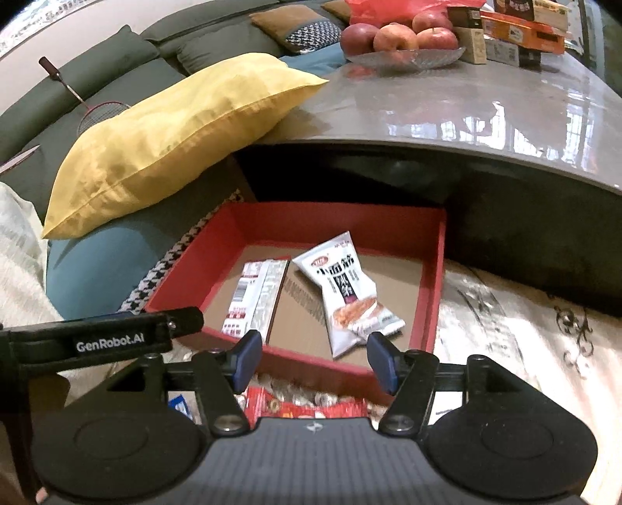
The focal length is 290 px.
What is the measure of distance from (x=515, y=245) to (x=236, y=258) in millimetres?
350

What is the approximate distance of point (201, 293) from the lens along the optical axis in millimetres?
353

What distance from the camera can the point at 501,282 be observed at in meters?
0.276

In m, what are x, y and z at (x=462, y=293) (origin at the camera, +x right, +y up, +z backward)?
(0.160, -0.025, -0.284)

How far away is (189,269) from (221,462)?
0.321 metres

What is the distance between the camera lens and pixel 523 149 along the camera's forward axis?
17.5 centimetres

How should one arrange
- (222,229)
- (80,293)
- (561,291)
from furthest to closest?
(222,229)
(80,293)
(561,291)

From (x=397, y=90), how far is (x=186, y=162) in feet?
0.945

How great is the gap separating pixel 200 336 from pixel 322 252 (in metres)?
0.160

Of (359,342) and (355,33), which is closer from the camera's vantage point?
(359,342)

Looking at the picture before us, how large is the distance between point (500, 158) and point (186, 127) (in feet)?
0.956

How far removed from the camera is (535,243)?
0.221 metres

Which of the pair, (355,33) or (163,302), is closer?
(163,302)

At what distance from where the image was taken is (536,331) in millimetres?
224

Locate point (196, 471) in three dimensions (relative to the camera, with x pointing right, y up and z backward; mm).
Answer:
(-21, -37, -40)

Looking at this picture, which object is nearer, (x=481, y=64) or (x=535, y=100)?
(x=535, y=100)

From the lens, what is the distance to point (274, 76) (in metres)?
0.247

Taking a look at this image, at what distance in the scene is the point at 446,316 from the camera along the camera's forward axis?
271mm

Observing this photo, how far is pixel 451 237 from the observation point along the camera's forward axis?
292mm

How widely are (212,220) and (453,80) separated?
40.3 cm

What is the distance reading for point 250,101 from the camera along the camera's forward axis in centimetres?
24.8

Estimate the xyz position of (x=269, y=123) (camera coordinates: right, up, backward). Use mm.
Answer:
(-47, 157, -283)

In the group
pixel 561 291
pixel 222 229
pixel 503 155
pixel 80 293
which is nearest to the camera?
pixel 503 155
